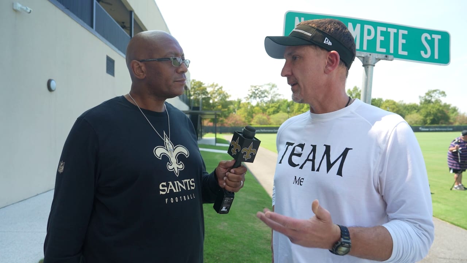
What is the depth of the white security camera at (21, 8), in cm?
564.1
